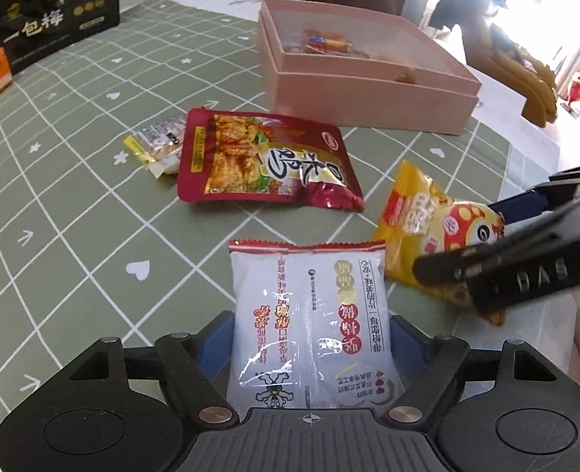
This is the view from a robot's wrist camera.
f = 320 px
**Question:** does the white packet seen at (309,316) sit further than 300 mm away from the lens
(Y/N)
**Answer:** N

**Question:** Give me the range from the camera to the spot at (194,298). Report lengths in mm. Reply in plain English.
**Answer:** Roughly 167 mm from the viewpoint.

**Question:** So how far away from us is the spot at (328,168) in this picture (mm)? Reply in plain English.
**Answer:** That's 213 mm.

**Question:** How far into the scene is the green checked tablecloth seen at (72,217), counting from the camera (mm)? Reply in plain English.
**Answer:** About 188 mm from the camera.

**Question:** Report the point-to-point distance between the green checked tablecloth seen at (72,217) and the white packet seen at (309,316). Report lengths in mm. Reply in plain English.
**Answer:** That's roughly 175 mm.

